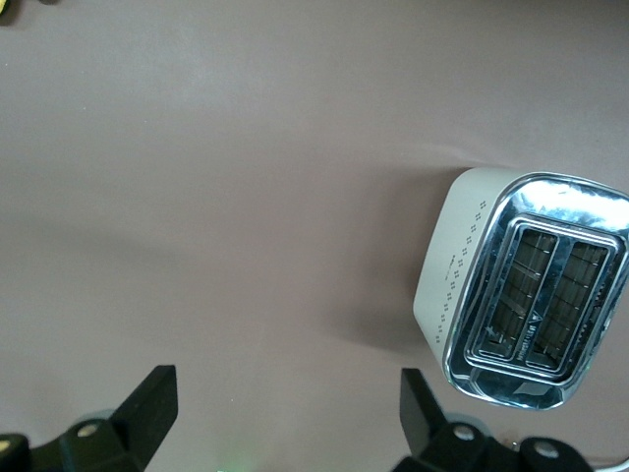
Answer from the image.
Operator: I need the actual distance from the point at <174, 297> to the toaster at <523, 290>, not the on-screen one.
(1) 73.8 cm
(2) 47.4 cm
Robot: 2
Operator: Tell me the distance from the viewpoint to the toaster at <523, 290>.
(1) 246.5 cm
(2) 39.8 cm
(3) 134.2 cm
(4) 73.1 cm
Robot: 2
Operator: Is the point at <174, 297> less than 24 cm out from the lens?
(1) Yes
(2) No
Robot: 2
